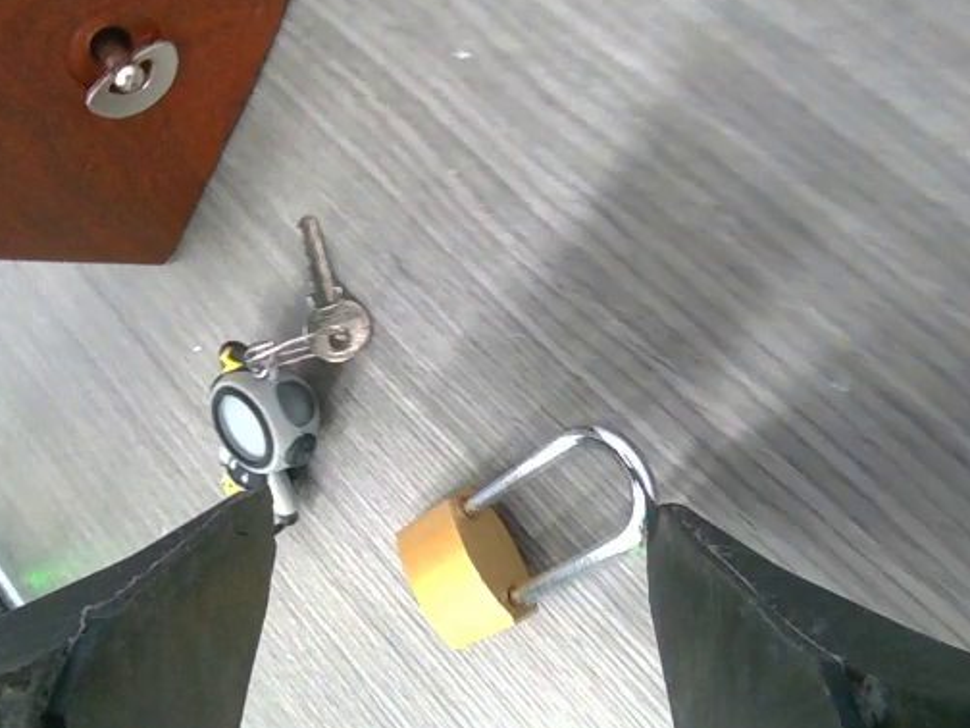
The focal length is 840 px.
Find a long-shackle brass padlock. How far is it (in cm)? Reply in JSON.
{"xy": [478, 590], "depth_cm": 17.1}
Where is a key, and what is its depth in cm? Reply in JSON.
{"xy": [341, 322], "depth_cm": 19.5}
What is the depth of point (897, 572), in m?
0.137
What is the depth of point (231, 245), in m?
0.215
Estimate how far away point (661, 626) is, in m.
0.137
